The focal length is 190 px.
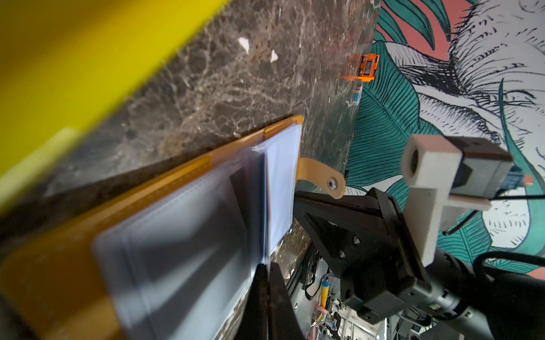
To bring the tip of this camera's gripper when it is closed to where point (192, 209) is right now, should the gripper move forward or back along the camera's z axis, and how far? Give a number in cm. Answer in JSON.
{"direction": "back", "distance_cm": 2.0}

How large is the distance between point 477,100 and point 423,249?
524mm

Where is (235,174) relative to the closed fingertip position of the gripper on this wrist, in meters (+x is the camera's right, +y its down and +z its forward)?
(-0.015, -0.046, 0.002)

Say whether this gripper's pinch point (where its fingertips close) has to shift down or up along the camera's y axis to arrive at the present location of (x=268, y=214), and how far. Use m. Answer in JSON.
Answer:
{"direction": "up", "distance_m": 0.021}

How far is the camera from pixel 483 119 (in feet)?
1.477

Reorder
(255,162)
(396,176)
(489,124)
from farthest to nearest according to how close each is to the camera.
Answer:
(396,176) > (489,124) > (255,162)

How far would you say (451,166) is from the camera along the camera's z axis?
118 millimetres

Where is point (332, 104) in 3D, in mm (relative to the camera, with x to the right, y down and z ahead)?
(89, -74, 257)

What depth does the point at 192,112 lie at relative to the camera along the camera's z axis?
7.4cm

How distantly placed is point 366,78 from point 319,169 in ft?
0.984

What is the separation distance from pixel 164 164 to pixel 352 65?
338 millimetres

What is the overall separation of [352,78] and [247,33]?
0.316 m

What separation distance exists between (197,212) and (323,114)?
0.196m

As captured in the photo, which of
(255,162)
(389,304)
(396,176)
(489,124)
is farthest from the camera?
(396,176)

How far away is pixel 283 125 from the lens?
137mm

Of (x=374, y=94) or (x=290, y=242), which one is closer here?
(x=290, y=242)

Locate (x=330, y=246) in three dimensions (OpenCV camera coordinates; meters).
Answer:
(0.061, 0.073, 0.181)

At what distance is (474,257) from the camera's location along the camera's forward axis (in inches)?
20.87

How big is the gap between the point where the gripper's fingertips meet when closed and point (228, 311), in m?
0.049

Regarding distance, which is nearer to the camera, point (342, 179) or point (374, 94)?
point (342, 179)

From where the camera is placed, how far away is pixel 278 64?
11.9 cm

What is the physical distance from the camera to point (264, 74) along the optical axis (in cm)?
10.9

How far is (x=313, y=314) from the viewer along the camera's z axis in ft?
2.198

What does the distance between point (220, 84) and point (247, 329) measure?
0.085m

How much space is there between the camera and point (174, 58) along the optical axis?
6.3 cm

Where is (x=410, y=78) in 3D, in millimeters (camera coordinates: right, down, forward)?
(377, -209, 499)
